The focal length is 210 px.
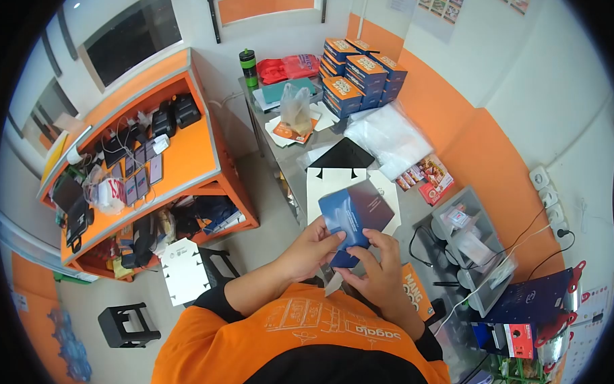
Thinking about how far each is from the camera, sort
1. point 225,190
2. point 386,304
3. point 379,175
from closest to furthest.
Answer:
point 386,304 < point 379,175 < point 225,190

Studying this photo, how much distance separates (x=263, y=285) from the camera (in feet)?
1.037

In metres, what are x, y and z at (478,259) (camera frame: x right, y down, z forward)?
(0.641, 0.249, 0.541)

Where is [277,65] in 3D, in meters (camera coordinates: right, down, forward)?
(-0.174, -0.732, 1.023)

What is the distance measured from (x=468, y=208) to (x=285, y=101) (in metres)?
0.891

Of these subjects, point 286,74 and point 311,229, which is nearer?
point 311,229

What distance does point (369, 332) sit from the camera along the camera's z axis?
0.253m

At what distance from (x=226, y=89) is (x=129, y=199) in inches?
36.15

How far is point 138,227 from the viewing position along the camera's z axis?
97.8 cm

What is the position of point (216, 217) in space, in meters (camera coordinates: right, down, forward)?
(-0.613, 0.167, 1.304)

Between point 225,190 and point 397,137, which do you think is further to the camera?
point 225,190

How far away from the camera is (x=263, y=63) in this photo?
3.349 feet

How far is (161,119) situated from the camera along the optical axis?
32.18 inches

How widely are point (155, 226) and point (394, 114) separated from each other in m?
1.559

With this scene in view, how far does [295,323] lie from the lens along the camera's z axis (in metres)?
0.244

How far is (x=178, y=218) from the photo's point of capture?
133.5cm

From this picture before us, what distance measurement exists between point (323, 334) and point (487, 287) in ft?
2.805

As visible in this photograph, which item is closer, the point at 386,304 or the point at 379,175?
the point at 386,304

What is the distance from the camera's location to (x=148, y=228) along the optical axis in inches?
38.65

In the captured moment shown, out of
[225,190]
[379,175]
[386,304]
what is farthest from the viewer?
[225,190]

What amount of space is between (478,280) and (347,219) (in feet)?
2.251

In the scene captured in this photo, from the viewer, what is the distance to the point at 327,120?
0.928m

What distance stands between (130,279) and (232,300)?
1706 mm
